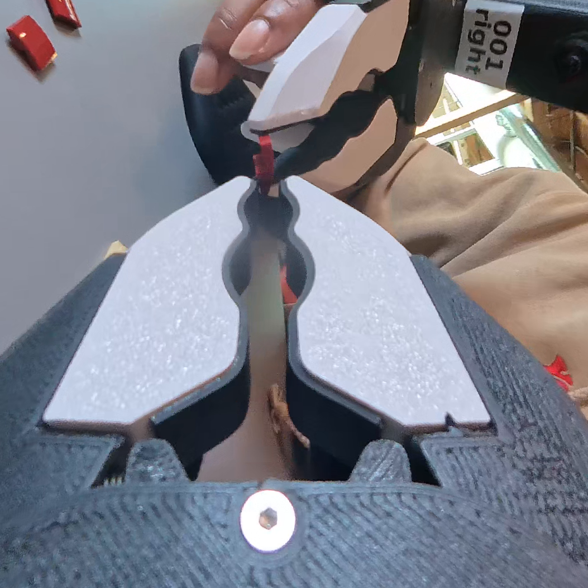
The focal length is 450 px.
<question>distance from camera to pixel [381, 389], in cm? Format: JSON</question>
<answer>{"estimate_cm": 7.3}</answer>
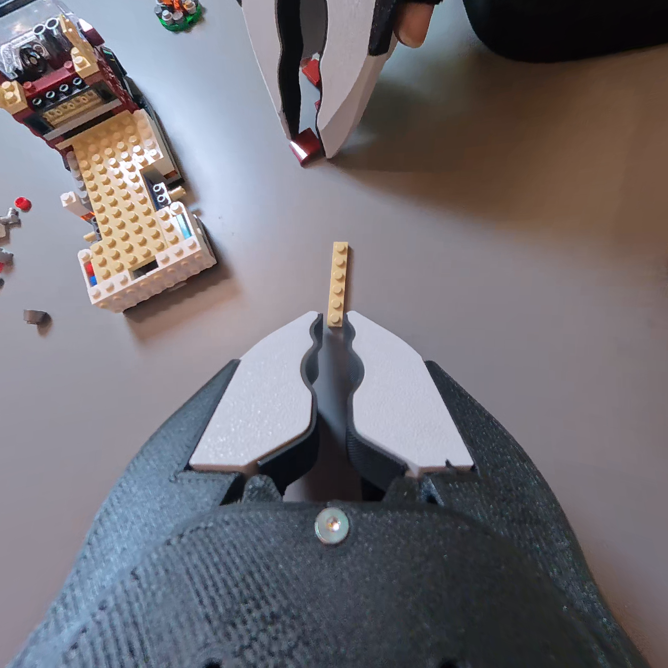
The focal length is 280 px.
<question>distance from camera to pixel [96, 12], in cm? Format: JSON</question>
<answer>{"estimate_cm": 22.0}</answer>
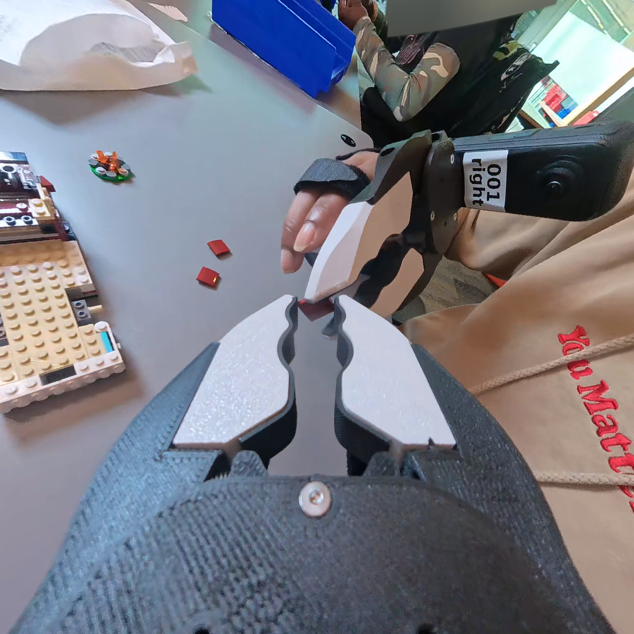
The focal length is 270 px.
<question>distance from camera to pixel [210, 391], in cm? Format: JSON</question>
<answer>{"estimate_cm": 7.6}</answer>
